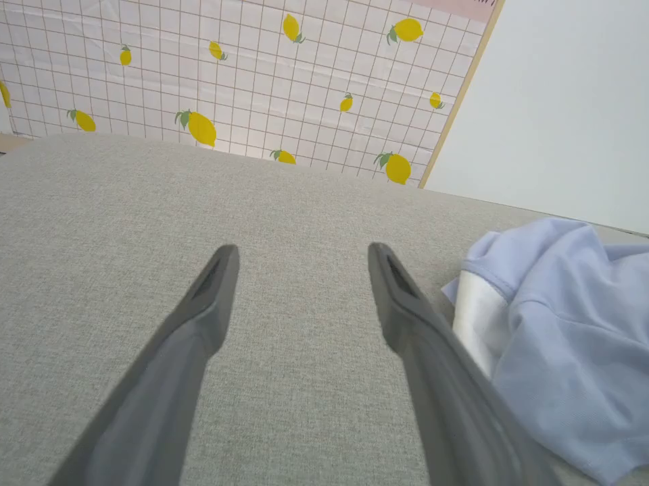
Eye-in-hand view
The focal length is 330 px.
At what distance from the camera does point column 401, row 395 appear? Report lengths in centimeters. Estimated at 21.1cm.
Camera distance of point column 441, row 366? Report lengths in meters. Roughly 0.067m from the viewpoint.
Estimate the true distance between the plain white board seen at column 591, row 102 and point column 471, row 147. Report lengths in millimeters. Around 366mm, point to point.
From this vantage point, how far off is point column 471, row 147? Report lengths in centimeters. Close to 112.8cm.
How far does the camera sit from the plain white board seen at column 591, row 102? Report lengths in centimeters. It's about 104.2cm away.
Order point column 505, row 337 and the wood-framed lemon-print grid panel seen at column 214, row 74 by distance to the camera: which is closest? That would be point column 505, row 337.
